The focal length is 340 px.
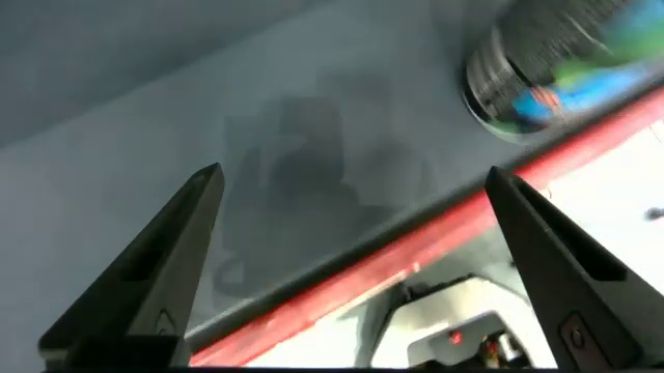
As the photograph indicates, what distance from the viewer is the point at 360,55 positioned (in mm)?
192

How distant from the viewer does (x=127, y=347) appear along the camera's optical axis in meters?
0.061

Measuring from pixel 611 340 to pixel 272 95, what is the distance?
17.1 centimetres

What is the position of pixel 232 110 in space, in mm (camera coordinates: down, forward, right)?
(-46, 184, -54)

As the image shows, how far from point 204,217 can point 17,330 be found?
137 millimetres

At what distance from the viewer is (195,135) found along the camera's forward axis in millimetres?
181

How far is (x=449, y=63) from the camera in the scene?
0.193 meters

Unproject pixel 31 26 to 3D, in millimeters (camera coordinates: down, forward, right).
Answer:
(-98, 193, -174)

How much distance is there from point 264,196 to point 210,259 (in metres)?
0.041

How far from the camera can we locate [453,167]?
0.179 m

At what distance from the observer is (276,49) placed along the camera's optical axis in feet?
0.631

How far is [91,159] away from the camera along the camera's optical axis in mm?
178

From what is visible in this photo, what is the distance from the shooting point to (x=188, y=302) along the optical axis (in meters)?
0.093

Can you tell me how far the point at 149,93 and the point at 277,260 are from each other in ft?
0.384

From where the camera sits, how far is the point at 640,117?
189 mm

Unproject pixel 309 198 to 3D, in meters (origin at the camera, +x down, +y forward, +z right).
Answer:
(0.002, 0.175, -0.011)

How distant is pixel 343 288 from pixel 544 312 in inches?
3.68

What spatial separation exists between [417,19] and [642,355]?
19.1 cm
